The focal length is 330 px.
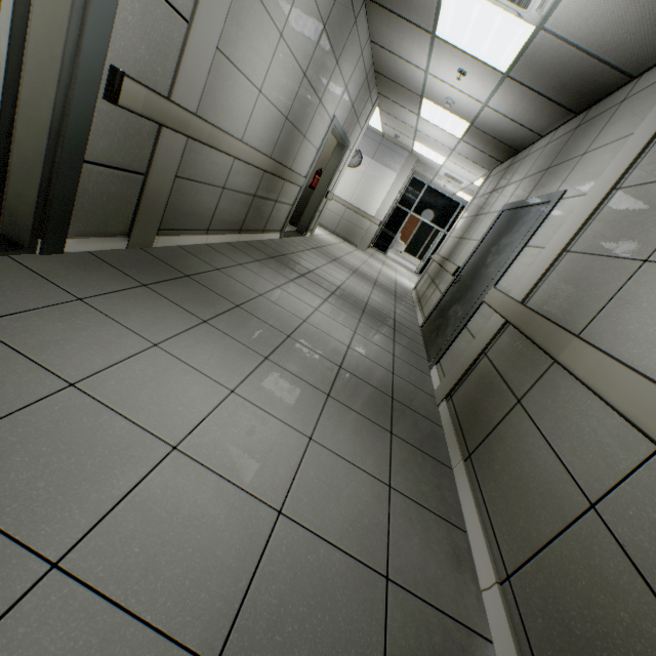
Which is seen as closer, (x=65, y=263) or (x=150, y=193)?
(x=65, y=263)

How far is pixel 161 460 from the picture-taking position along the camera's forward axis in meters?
1.26

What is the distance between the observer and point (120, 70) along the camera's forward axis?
6.01 ft

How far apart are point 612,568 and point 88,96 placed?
3096 millimetres

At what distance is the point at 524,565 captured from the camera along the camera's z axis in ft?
4.52

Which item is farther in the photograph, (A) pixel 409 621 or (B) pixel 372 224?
(B) pixel 372 224

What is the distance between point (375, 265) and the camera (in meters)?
9.63

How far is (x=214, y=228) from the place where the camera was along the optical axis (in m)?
3.79

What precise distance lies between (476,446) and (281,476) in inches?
54.3

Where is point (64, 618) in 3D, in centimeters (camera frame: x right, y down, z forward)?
(-64, 71, 80)

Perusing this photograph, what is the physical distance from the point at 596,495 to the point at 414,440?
3.76ft

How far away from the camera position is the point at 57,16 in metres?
1.54

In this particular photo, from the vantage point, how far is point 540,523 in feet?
4.65

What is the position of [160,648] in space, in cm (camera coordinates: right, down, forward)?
(-43, 82, 83)

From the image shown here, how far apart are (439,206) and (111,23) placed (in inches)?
531

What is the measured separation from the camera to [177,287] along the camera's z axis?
8.27ft

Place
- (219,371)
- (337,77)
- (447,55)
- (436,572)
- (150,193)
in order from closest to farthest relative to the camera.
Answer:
1. (436,572)
2. (219,371)
3. (150,193)
4. (447,55)
5. (337,77)

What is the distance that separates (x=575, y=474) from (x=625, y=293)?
3.20 ft

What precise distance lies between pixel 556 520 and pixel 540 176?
4097 mm

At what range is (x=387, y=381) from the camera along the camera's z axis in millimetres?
2953

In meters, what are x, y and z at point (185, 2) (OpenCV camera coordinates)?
(-0.88, -2.00, 2.01)

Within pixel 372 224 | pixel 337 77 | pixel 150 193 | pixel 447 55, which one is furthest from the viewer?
pixel 372 224

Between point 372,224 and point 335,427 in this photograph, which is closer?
point 335,427
